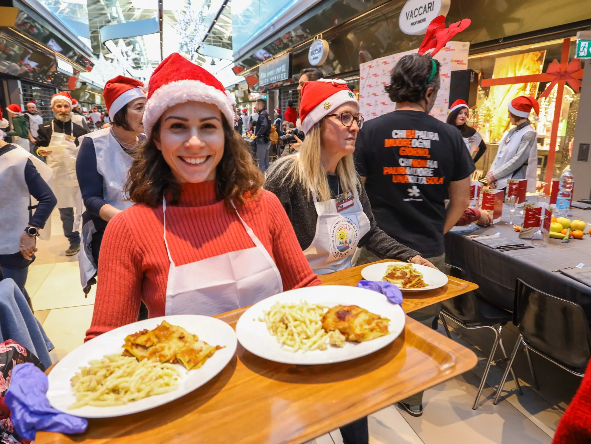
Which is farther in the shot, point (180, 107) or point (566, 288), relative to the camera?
point (566, 288)

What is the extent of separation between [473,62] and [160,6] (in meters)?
13.6

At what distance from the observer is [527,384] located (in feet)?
9.44

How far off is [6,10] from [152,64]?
31173mm

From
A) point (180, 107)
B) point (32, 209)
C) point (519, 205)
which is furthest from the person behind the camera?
point (519, 205)

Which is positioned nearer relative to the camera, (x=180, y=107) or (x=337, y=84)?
(x=180, y=107)

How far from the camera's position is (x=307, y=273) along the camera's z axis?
5.09 feet

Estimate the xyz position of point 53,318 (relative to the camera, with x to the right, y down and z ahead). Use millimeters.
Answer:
(-2471, 983, 3935)

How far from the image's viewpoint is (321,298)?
4.26 ft

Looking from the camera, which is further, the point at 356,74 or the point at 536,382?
the point at 356,74

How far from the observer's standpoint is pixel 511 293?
2.75m

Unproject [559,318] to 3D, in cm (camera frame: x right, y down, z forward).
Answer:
(146, 54, 212)

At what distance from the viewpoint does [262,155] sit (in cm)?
1142

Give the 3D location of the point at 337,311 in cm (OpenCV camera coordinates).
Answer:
(12, 26, 111)

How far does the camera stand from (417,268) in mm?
1682

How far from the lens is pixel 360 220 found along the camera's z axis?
2.16 metres

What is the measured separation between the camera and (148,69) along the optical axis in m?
39.1

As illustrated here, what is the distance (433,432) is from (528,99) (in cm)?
448

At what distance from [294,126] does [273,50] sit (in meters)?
5.33

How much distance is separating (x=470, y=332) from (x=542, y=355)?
135cm

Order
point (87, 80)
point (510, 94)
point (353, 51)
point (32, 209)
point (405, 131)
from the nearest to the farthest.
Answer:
point (405, 131) < point (32, 209) < point (510, 94) < point (353, 51) < point (87, 80)

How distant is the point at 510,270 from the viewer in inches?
105

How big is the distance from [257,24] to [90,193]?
14420 millimetres
